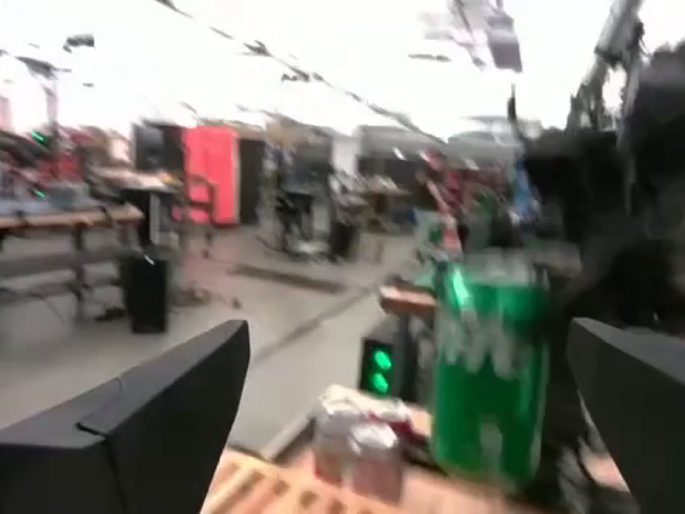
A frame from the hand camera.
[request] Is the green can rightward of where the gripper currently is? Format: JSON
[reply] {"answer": true}
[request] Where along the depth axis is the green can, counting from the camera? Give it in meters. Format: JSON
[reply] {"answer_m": 0.257}
